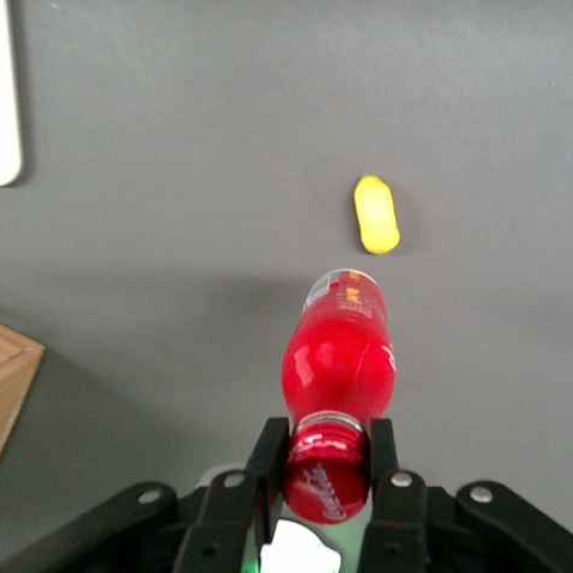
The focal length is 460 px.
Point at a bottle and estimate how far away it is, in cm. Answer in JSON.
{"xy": [339, 369], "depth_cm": 17.3}
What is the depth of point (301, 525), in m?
0.67
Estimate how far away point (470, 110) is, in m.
0.50
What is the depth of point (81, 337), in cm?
57.7
